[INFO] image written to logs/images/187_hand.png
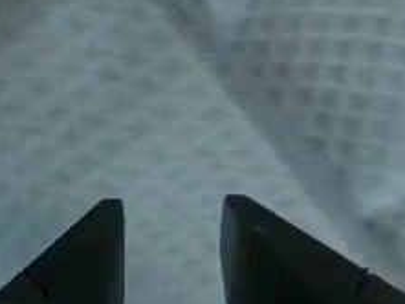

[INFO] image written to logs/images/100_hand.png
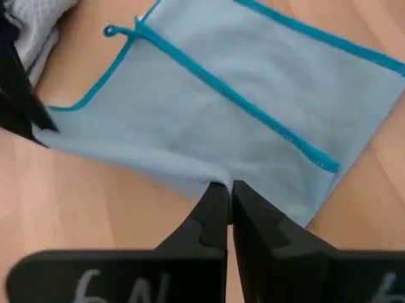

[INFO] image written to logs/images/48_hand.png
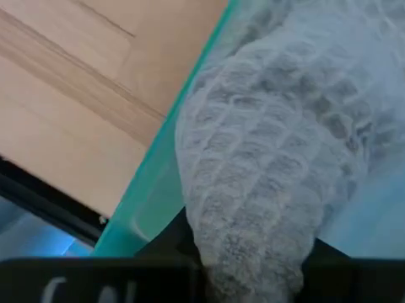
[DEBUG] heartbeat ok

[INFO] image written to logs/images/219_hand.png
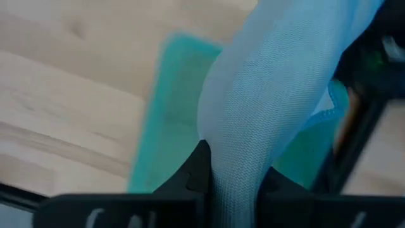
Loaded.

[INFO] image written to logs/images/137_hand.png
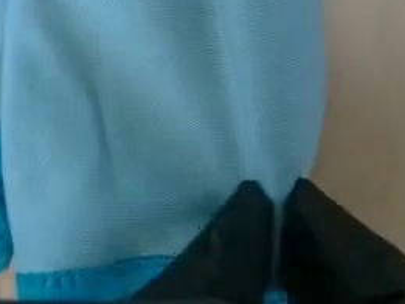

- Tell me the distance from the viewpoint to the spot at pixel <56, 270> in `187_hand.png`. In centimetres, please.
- By my estimate, the spot at pixel <56, 270> in `187_hand.png` is 7.2 cm from the camera.
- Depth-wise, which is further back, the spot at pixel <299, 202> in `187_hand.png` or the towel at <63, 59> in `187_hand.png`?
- Of the spot at pixel <299, 202> in `187_hand.png` and the towel at <63, 59> in `187_hand.png`, the camera is farther from the spot at pixel <299, 202> in `187_hand.png`.
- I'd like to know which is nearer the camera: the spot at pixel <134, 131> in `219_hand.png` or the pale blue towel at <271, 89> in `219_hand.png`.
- Measured from the camera, the closer of the spot at pixel <134, 131> in `219_hand.png` and the pale blue towel at <271, 89> in `219_hand.png` is the pale blue towel at <271, 89> in `219_hand.png`.
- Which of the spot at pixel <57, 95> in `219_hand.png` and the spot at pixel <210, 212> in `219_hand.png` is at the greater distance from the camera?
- Out of the spot at pixel <57, 95> in `219_hand.png` and the spot at pixel <210, 212> in `219_hand.png`, the one further from the camera is the spot at pixel <57, 95> in `219_hand.png`.
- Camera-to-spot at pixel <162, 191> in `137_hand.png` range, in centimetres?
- The z-distance from the camera to the spot at pixel <162, 191> in `137_hand.png` is 11.7 cm.
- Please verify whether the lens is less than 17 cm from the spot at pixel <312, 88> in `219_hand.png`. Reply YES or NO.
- YES
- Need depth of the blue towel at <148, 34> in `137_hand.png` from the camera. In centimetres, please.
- The blue towel at <148, 34> in `137_hand.png` sits 11.3 cm from the camera.
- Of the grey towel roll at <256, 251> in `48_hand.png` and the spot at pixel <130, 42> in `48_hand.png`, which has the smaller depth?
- For the grey towel roll at <256, 251> in `48_hand.png` versus the spot at pixel <130, 42> in `48_hand.png`, closer to the camera is the grey towel roll at <256, 251> in `48_hand.png`.
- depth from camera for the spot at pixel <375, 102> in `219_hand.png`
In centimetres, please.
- The distance from the camera to the spot at pixel <375, 102> in `219_hand.png` comes out to 24.3 cm.
